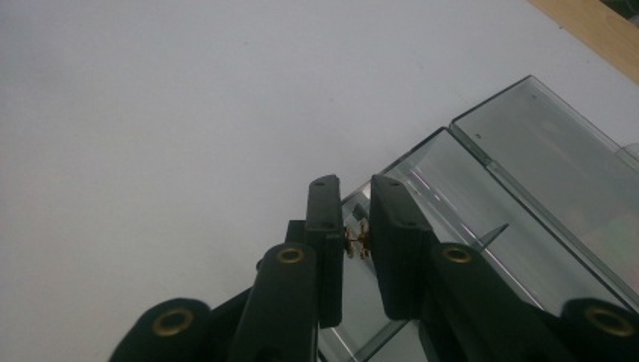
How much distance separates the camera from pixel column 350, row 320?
7.0 in

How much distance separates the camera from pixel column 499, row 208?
7.0 in

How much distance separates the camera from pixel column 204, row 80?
9.3 in

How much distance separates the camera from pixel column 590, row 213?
8.3 in

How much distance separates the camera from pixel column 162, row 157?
8.2 in

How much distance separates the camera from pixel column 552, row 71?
10.2 in

